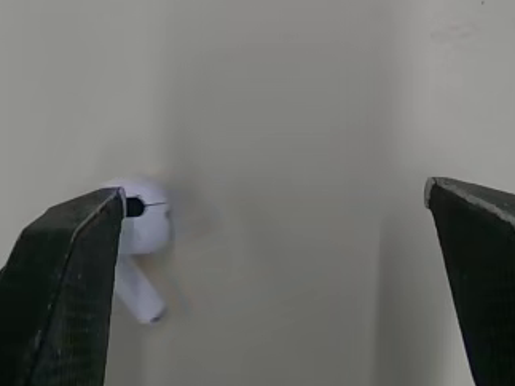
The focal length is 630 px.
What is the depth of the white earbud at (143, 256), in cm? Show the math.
True size ≈ 2.7 cm
Edge pixels: (136, 179), (149, 322)
Apparent size = √((149 - 136)² + (322 - 179)²) = 144 px
Distance = focal length · true size / apparent size = 630 · 2.7 / 144 = 11.8 cm
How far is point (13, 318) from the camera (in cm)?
6.6
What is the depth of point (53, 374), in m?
0.066
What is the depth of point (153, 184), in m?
0.121
